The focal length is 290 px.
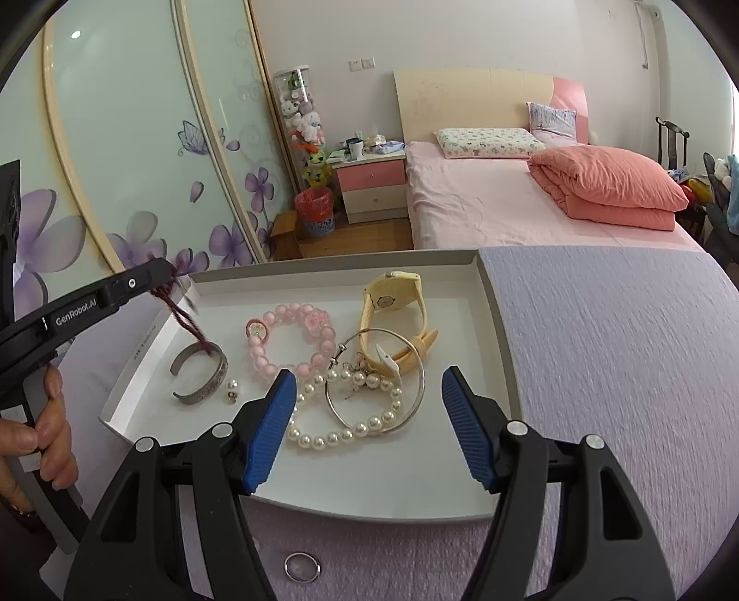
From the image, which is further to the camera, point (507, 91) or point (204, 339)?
point (507, 91)

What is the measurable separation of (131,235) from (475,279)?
3.419ft

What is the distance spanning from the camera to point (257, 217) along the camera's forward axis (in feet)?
5.063

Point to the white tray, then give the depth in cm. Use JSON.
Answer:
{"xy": [499, 324], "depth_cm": 17.8}

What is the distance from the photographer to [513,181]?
44.56 inches

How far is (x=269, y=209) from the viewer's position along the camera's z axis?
1.699 m

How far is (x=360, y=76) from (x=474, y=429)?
2.145 metres

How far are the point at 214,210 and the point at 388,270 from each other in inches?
49.94

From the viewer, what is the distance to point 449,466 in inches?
5.55

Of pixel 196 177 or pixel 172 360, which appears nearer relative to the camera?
pixel 172 360

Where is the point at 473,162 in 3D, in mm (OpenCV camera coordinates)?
(568, -752, 1351)

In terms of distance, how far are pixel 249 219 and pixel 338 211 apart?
0.746 m

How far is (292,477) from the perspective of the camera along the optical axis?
0.489 ft

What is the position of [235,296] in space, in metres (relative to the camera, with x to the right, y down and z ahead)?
(-0.148, -0.004, 0.294)

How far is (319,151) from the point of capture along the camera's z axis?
1.780 m

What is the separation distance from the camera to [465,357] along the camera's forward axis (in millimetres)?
196

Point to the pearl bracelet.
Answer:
[342, 426]

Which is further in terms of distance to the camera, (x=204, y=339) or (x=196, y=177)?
(x=196, y=177)

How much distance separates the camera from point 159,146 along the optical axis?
0.784 meters
